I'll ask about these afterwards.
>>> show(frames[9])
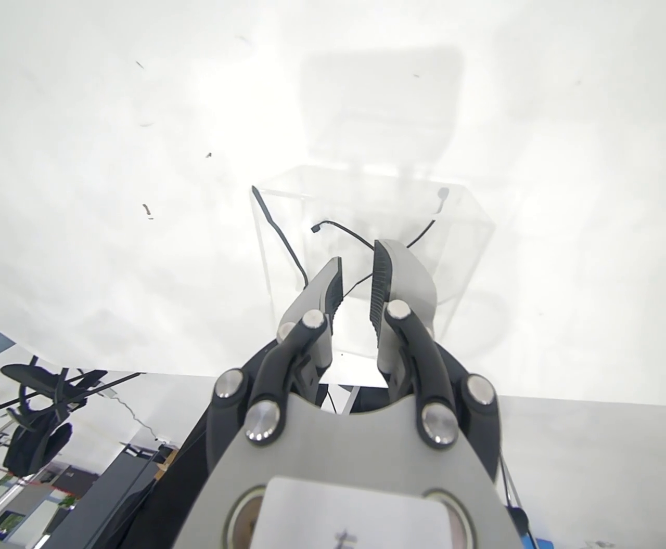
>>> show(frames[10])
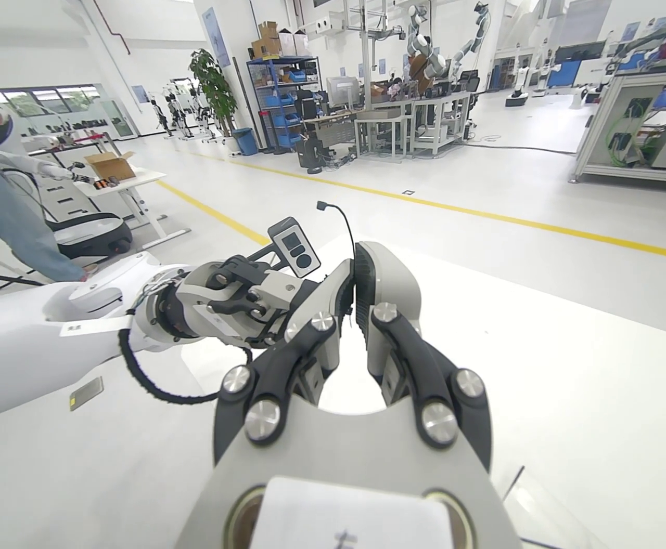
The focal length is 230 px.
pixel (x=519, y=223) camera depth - 2013 millimeters.
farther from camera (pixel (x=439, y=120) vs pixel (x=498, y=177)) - Pixel (x=439, y=120).
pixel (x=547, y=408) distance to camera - 356 millimeters.
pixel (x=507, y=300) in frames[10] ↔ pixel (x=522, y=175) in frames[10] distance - 3078 millimeters.
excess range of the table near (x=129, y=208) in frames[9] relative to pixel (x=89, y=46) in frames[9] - 54 millimeters.
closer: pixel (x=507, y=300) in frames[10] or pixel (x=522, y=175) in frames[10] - Pixel (x=507, y=300) in frames[10].
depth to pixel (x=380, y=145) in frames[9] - 112 millimeters.
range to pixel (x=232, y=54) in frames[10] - 4186 millimeters.
